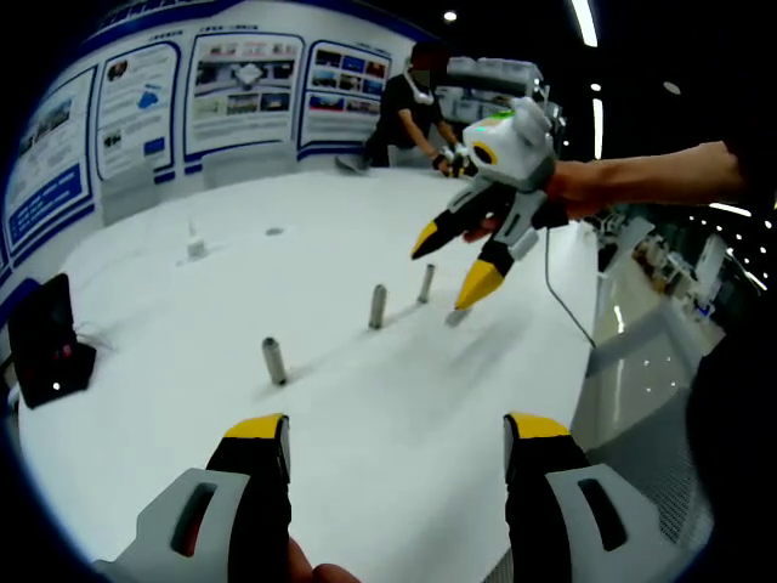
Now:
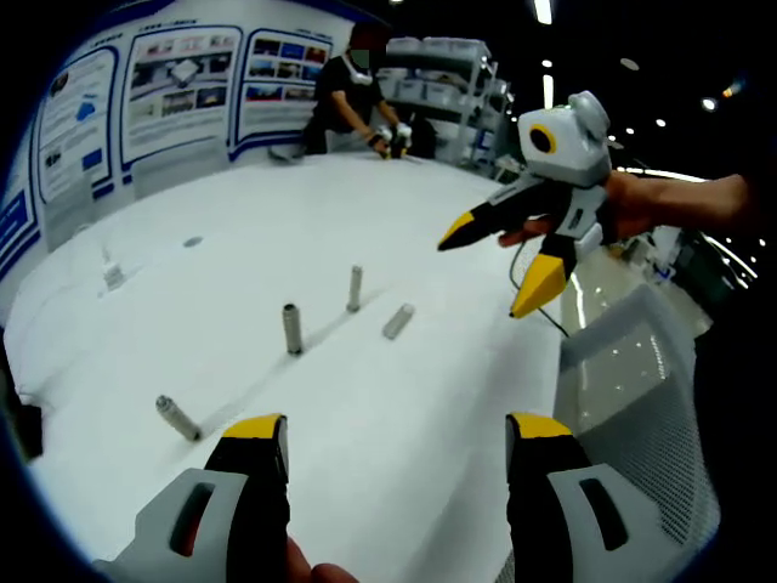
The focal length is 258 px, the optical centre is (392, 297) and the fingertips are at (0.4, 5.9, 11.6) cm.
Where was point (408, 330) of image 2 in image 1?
[463, 325]
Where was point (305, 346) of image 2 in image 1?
[384, 324]
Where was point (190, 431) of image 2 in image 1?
[279, 375]
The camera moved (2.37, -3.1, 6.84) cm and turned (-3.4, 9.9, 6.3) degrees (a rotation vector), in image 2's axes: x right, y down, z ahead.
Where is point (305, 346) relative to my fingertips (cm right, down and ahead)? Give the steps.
Same point in image 1: (384, 324)
Lens distortion: too large to triangulate
Estimated depth ≈ 24.8 cm
Right of the camera ≈ -8.8 cm
Down from the camera ≈ 4.9 cm
Offset = (right, down, depth) − fingertips = (-8.8, 4.9, 24.8) − (0.4, 5.9, 11.6) = (-9.2, -1.0, 13.2) cm
Between the fingers? no
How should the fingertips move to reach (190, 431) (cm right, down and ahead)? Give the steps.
Same point in image 1: (279, 375)
Lens distortion: too large to triangulate
Estimated depth ≈ 13.2 cm
Right of the camera ≈ -15.6 cm
Down from the camera ≈ 10.3 cm
Offset = (right, down, depth) − fingertips = (-15.6, 10.3, 13.2) − (0.4, 5.9, 11.6) = (-16.0, 4.4, 1.6) cm
Between the fingers? no
